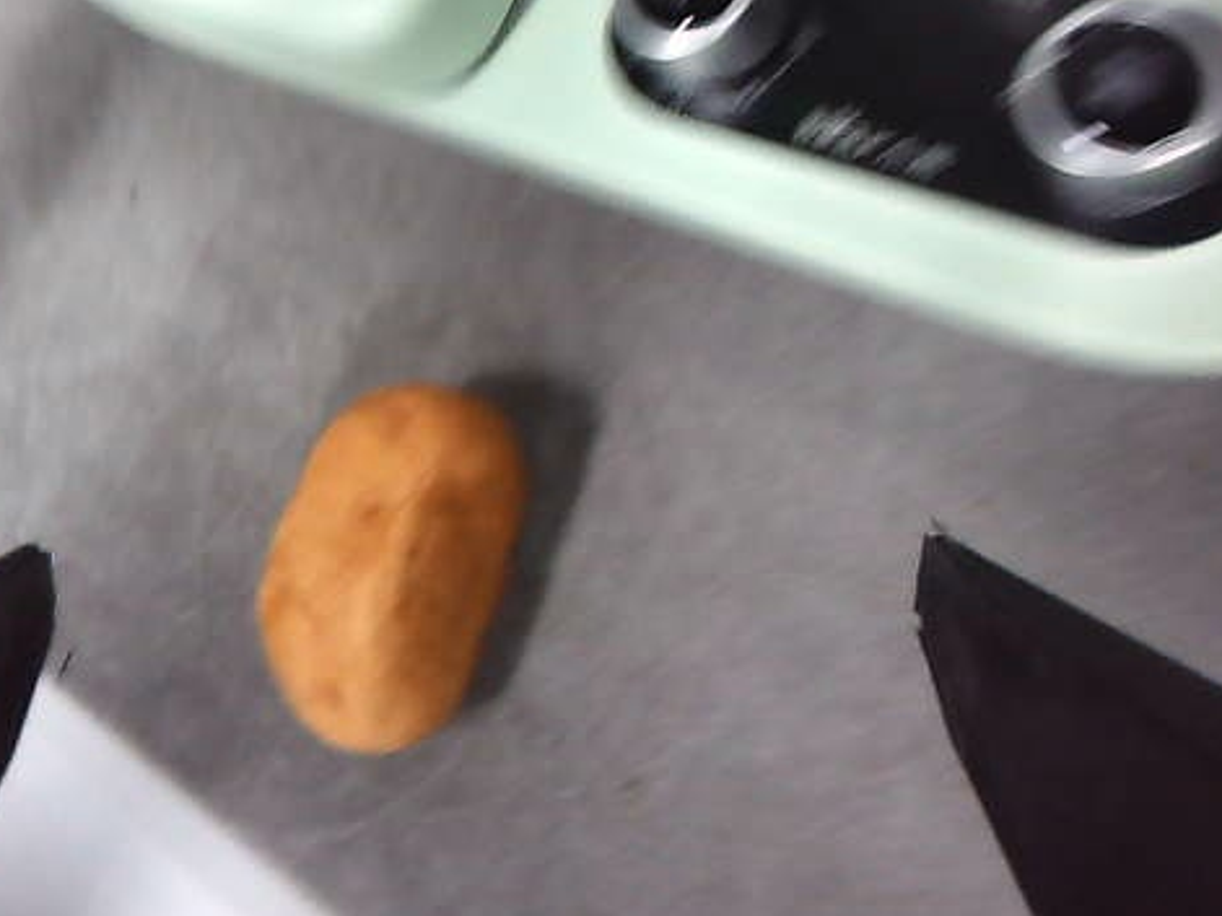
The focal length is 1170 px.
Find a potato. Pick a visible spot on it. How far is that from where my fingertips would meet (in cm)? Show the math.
Where the fingertips would meet: at (491, 581), depth ≈ 12.3 cm
Potato: at (395, 535), depth ≈ 27.2 cm
Ahead = object depth − fingertip depth = 27.2 − 12.3 = 14.9 cm
Right of the fingertips ≈ -2.1 cm
Down from the fingertips ≈ 2.5 cm
Straight-line distance = √(ahead² + right² + down²) = √(14.9² + (-2.1)² + 2.5²) = 15.3 cm
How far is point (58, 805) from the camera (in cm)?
36.3
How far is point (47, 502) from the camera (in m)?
0.39
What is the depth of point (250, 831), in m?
0.33
